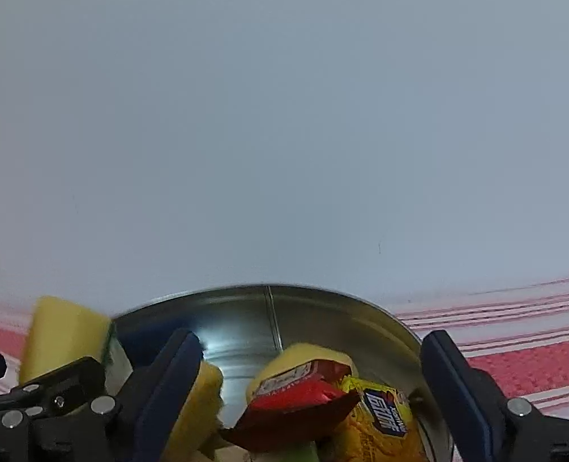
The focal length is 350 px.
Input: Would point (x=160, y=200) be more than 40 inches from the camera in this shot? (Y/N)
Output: N
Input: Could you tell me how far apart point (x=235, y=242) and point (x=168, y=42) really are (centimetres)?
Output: Straight line: 26.1 centimetres.
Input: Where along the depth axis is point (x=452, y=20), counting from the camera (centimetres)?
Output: It's roughly 29.5 centimetres from the lens.
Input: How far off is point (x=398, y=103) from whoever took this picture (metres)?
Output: Somewhere near 0.344 metres.
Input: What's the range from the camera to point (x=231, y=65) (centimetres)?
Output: About 35.7 centimetres from the camera.
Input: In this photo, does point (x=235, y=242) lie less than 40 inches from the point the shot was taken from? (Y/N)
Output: Y
